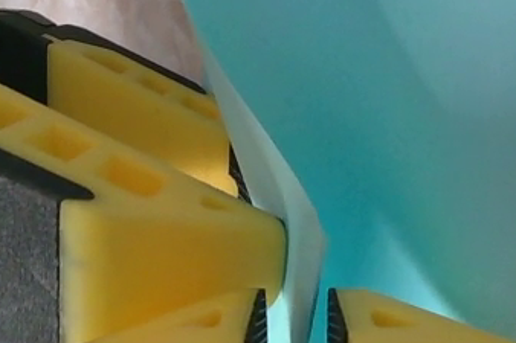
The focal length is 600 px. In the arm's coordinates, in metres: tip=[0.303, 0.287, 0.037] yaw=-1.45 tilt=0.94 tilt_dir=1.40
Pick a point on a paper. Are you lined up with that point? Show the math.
Paper: at (417, 23)
Spot straight below the gripper: (411, 267)
Error right in the image ≈ 0.000 m
Error up in the image ≈ 0.044 m
Image right, in the arm's axes = (cos(yaw), sin(yaw)) = (cos(-1.45), sin(-1.45)) = (0.121, -0.993)
Image up, in the arm's axes = (-sin(yaw), cos(yaw)) = (0.993, 0.121)
Move = error right · image right + error up · image up = 0.000 · (0.121, -0.993) + 0.044 · (0.993, 0.121) = (0.044, 0.005) m
Target = tip + move = (0.303, 0.287) + (0.044, 0.005) = (0.347, 0.292) m
Distance to move = √(0.044² + 0.005²) = 0.044 m
Lined up (within 0.02 m)? 0.044 ≥ 0.02, so no
